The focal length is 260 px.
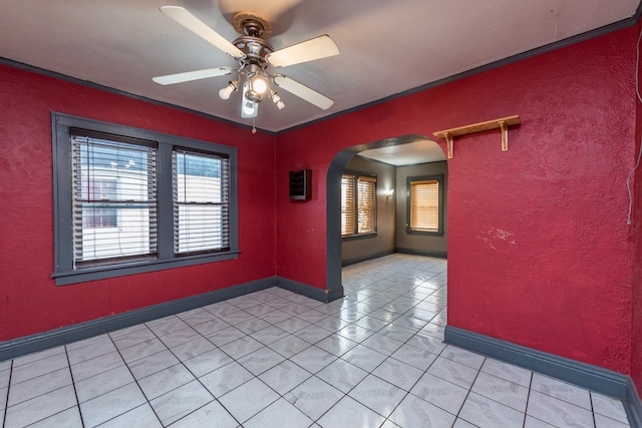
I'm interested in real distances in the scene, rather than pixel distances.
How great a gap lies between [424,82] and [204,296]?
3.69 metres

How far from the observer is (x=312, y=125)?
388cm

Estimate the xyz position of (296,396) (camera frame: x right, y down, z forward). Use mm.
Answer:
(-175, 1302, 1888)

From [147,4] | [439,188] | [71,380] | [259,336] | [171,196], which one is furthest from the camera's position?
[439,188]

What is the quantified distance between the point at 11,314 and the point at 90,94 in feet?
7.18

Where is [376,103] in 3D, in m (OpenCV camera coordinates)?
(0.66, -1.30, 3.12)

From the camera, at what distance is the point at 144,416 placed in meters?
1.70

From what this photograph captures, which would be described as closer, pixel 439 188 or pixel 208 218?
pixel 208 218

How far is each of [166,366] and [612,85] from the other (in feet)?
13.2

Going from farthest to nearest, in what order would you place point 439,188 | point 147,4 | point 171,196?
1. point 439,188
2. point 171,196
3. point 147,4

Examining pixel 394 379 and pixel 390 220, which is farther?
pixel 390 220

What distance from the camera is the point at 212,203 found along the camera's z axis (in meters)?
3.70

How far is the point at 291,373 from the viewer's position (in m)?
2.15

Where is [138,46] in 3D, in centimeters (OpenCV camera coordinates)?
(-145, -133, 210)

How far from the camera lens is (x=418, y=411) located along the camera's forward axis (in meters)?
1.75

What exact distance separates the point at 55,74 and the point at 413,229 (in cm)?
734

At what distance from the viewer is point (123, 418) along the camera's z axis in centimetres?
168

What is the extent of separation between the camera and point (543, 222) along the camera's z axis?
2.12 m

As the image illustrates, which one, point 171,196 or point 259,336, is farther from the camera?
point 171,196

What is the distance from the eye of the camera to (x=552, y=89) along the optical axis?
2.07 metres

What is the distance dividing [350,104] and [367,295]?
9.04ft

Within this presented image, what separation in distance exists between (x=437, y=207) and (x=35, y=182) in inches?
289

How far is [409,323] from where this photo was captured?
308 cm
